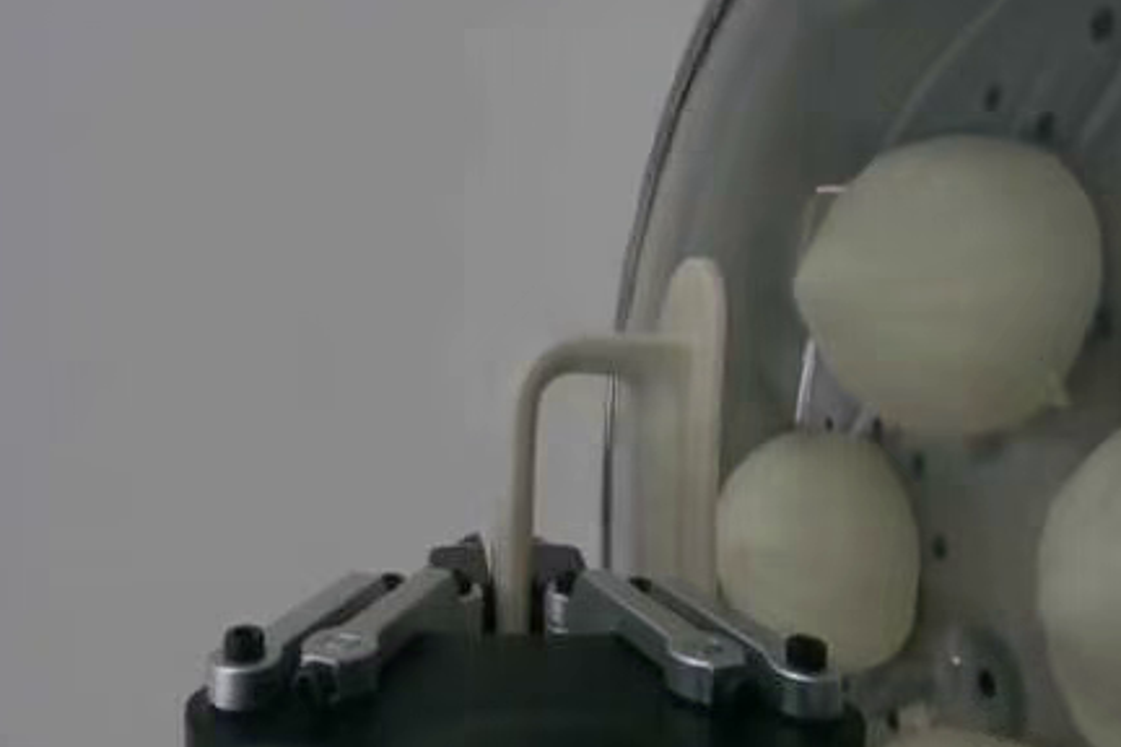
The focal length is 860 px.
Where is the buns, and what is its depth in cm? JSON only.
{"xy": [951, 281], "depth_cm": 19.8}
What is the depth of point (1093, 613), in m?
0.139
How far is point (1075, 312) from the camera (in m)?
0.192
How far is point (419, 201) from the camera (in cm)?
52.9
